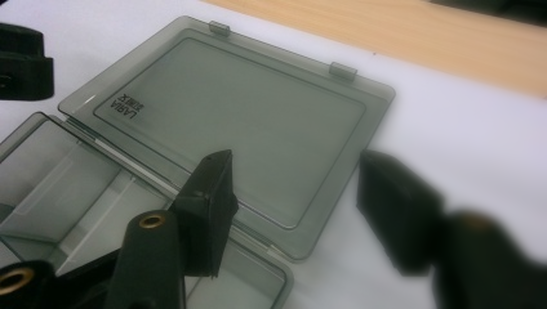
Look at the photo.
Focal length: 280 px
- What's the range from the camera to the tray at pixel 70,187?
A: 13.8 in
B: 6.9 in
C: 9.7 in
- B
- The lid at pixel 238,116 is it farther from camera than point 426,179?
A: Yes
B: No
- A
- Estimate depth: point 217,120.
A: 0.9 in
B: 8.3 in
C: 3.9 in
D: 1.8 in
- B
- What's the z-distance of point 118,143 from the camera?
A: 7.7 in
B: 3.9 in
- A
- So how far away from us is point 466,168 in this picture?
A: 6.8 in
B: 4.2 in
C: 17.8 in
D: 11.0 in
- A
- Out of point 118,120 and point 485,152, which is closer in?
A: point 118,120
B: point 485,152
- B
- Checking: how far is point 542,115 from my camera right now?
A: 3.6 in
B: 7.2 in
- B
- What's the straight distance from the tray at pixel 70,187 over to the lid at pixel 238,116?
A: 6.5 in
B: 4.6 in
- B
